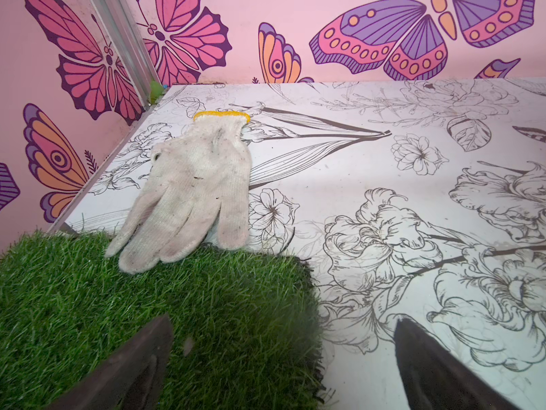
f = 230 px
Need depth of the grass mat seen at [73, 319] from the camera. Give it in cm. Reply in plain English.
From where the picture was taken, the grass mat seen at [73, 319] is about 16.0 cm away.
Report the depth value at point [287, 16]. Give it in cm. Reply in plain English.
As far as I can tell, point [287, 16] is 33.5 cm from the camera.
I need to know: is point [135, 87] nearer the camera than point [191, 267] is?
No.
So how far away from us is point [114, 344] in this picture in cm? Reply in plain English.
From the lens, point [114, 344] is about 14.8 cm away.
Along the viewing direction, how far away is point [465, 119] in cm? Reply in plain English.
The range from the camera to point [465, 119] is 27.2 cm.
